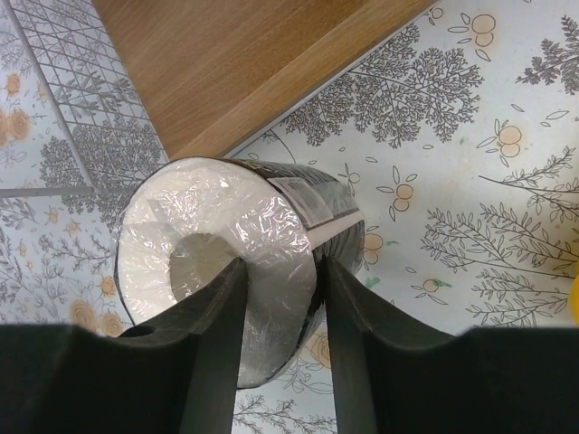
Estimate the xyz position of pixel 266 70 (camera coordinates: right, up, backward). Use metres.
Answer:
(-0.015, 0.094, -0.222)

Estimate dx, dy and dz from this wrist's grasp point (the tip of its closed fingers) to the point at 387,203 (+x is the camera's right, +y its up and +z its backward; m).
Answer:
(0.061, 0.030, -0.067)

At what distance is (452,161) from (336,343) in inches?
5.45

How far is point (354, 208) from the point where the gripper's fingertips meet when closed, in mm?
76

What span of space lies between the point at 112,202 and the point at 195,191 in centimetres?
20.1

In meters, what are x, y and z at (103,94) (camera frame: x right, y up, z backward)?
(-0.158, 0.107, -0.298)

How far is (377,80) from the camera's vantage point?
0.209 meters

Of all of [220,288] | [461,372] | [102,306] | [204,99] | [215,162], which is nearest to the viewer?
[461,372]

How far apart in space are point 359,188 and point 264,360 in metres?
0.122

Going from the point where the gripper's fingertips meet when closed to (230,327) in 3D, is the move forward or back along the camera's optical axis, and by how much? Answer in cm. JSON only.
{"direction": "back", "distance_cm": 5.1}

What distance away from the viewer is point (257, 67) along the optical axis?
22.4 centimetres

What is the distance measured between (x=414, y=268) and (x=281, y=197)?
119mm

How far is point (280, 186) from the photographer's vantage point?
0.457 feet

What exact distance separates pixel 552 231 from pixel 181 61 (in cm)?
25.1

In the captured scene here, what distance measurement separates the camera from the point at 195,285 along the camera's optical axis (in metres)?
0.154

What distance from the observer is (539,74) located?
6.99 inches

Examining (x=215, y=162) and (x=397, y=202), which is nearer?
(x=215, y=162)

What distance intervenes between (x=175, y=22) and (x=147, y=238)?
0.561 feet

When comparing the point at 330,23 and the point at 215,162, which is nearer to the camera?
the point at 215,162

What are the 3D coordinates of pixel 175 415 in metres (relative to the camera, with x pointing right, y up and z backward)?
(-0.020, -0.034, -0.061)

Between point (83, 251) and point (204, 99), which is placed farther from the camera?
point (83, 251)

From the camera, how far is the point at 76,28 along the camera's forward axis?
301 millimetres

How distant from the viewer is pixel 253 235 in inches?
5.45

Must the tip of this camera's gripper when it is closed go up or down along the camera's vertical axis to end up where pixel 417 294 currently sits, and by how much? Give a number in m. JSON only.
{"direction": "down", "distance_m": 0.025}

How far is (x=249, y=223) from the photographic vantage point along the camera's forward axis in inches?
5.46

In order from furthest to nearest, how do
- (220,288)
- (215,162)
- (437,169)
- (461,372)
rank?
(437,169), (215,162), (220,288), (461,372)

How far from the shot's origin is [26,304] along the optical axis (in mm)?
383
